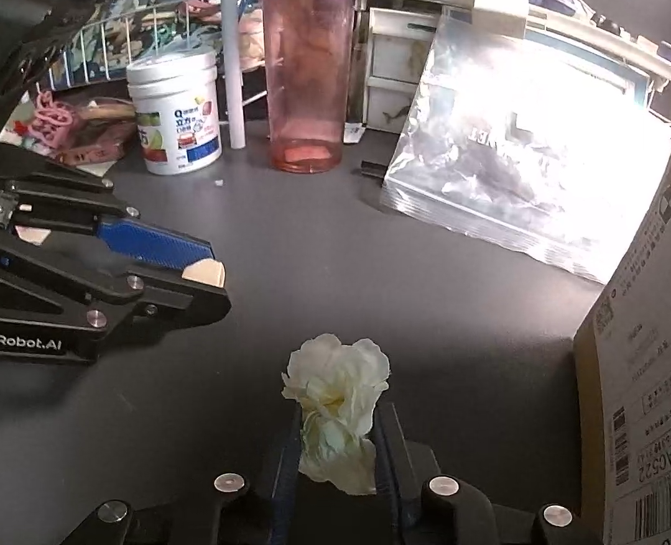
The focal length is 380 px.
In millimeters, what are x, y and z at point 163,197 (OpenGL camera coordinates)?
(-125, 58, -259)

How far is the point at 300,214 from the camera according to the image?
243 mm

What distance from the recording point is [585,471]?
0.110 metres

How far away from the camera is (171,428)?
13.1 cm

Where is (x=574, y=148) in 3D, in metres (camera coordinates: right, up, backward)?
(0.174, 0.096, -0.232)

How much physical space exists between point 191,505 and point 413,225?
0.207m

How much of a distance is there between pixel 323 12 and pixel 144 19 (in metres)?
0.221

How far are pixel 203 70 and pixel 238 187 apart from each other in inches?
3.86

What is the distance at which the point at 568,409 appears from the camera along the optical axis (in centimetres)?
14.1

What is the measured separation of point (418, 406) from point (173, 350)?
0.109m

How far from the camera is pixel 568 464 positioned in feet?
0.397

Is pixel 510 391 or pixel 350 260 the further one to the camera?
pixel 350 260

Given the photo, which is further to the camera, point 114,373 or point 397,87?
point 397,87

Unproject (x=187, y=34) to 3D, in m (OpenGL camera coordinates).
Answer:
(-0.135, 0.228, -0.290)

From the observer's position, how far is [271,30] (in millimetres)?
221

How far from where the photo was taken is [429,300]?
189 millimetres

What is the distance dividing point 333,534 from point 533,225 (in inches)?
8.59

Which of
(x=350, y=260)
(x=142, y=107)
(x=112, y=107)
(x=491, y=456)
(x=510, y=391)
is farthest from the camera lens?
(x=112, y=107)

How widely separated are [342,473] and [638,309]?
12.0 cm

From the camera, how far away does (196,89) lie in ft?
0.823

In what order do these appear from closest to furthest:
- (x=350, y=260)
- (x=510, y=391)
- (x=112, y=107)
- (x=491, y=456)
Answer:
(x=491, y=456) < (x=510, y=391) < (x=350, y=260) < (x=112, y=107)

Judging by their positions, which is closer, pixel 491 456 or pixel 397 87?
pixel 491 456

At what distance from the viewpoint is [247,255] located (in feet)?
0.689
